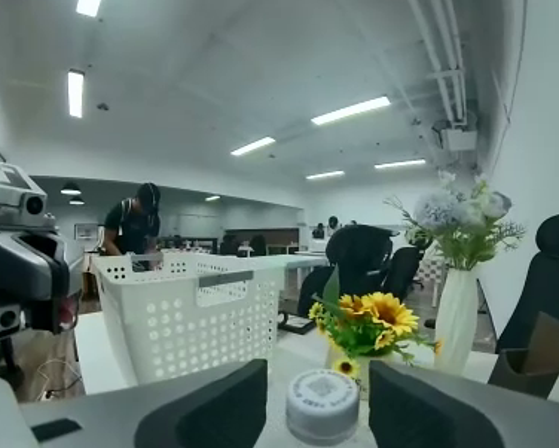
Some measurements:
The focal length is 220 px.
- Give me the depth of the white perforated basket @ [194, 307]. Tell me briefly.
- Around 0.25 meters.
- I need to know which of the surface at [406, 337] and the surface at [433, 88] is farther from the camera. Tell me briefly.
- The surface at [433, 88] is the farther one.
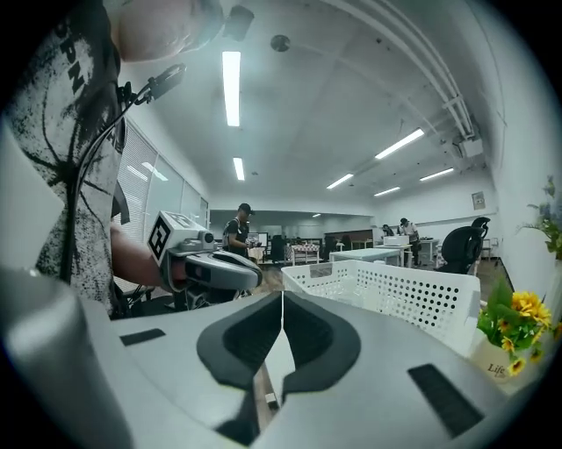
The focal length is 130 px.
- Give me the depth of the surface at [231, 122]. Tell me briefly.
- Around 1.70 meters.
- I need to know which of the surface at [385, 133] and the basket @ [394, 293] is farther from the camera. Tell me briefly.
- The surface at [385, 133] is the farther one.
